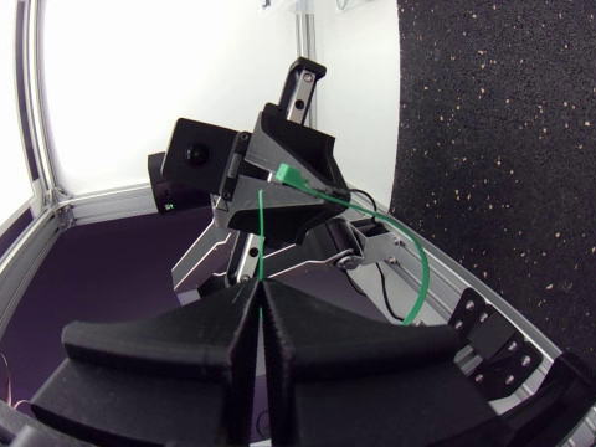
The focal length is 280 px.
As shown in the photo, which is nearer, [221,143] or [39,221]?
[221,143]

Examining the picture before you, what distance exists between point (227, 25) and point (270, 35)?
4.62 inches

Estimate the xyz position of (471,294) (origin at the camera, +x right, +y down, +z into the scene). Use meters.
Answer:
(0.234, 0.097, 0.319)

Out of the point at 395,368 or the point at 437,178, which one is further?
the point at 437,178

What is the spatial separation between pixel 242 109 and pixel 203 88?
0.123 m

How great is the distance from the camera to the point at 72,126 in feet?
1.757

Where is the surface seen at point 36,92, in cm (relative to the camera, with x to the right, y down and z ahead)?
(-64.9, -32.9, 42.0)

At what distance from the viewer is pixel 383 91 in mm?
469

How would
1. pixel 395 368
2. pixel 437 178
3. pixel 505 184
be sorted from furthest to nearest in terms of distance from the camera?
1. pixel 437 178
2. pixel 505 184
3. pixel 395 368

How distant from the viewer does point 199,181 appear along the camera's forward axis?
0.191 m

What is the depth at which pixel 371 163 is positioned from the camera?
557 mm

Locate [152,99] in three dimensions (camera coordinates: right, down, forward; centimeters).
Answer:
(-36.6, -31.6, 60.0)

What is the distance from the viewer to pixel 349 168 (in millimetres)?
647

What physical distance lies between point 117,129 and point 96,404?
0.766m

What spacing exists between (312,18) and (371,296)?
28.65 inches

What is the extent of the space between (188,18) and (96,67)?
271 mm

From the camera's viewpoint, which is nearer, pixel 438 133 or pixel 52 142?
pixel 438 133

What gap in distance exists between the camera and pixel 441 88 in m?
0.333

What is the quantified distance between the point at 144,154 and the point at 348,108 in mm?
532

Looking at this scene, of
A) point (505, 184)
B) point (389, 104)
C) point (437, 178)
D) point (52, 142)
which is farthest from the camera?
point (52, 142)

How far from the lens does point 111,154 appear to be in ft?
2.027

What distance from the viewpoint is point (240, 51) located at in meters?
0.627

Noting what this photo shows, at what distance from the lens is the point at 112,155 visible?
0.620 meters
